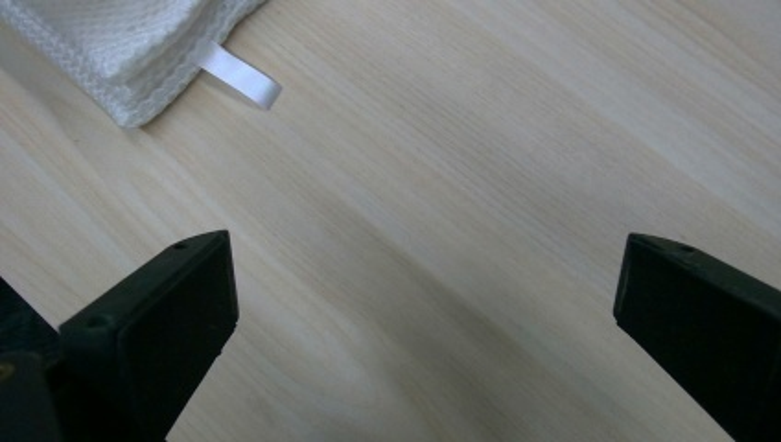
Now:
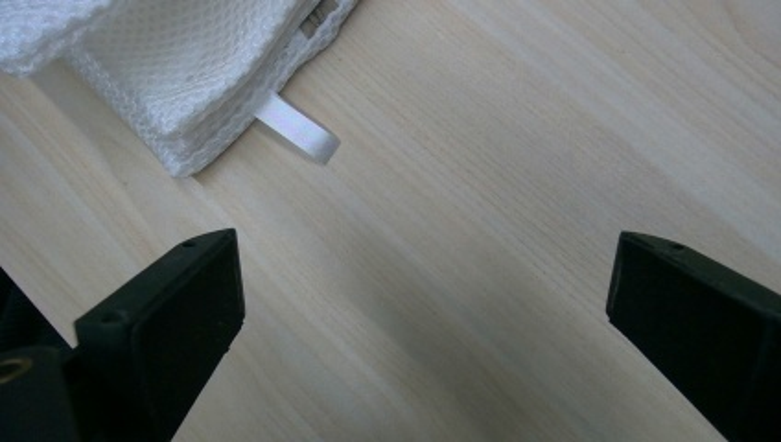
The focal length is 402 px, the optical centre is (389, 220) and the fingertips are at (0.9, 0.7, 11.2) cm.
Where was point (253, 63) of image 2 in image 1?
[191, 11]
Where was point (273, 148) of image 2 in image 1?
[219, 98]
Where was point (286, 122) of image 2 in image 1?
[231, 72]
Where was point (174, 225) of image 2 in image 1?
[126, 177]
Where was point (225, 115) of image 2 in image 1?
[169, 64]
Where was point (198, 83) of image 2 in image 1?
[138, 31]
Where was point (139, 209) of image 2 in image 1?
[93, 166]
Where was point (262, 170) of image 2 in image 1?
[209, 119]
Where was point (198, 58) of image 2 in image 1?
[139, 9]
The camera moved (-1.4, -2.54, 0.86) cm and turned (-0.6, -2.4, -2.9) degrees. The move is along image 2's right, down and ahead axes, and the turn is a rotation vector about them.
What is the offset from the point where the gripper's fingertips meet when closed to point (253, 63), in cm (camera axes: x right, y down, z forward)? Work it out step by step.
Match in image 1: (191, 11)
Lens distortion: small
Without the rotation = (191, 11) rotated by (0.6, 2.4, 2.9) degrees = (221, 0)
Disparity in y = 0 - 63 = -63 px
Pixels from centre = 0 - 220 = -220 px
Depth = (focal length × move down - pixels from centre × move ahead) / disparity = (402 × (-2.54) - (-220) × 0.86) / (-63) = (-1021.08 - (-189.2)) / (-63) = -831.88 / (-63) = 13.2 cm
Right of the camera = (x - centre x) × depth / focal length = (253 - 389) × 13.2 / 402 = -4.5 cm
Down from the camera = (y - centre y) × depth / focal length = (63 - 220) × 13.2 / 402 = -5.2 cm
From the fingertips = (right, down, depth) - fingertips = (-4.5, -5.2, 13.2) - (0.9, 0.7, 11.2) = (-5.4, -5.9, 2.0) cm
Would closing now pinch that exact spot? no
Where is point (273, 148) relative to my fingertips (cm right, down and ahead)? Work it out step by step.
Match in image 1: (219, 98)
Lens distortion: small
Without the rotation = (219, 98) rotated by (0.6, 2.4, 2.9) degrees = (244, 87)
Disparity in y = 87 - 148 = -61 px
Pixels from centre = 87 - 220 = -133 px
Depth = (focal length × move down - pixels from centre × move ahead) / disparity = (402 × (-2.54) - (-133) × 0.86) / (-61) = (-1021.08 - (-114.38)) / (-61) = -906.7 / (-61) = 14.9 cm
Right of the camera = (x - centre x) × depth / focal length = (273 - 389) × 14.9 / 402 = -4.3 cm
Down from the camera = (y - centre y) × depth / focal length = (148 - 220) × 14.9 / 402 = -2.7 cm
From the fingertips = (right, down, depth) - fingertips = (-4.3, -2.7, 14.9) - (0.9, 0.7, 11.2) = (-5.2, -3.4, 3.7) cm
Would closing now pinch that exact spot? no
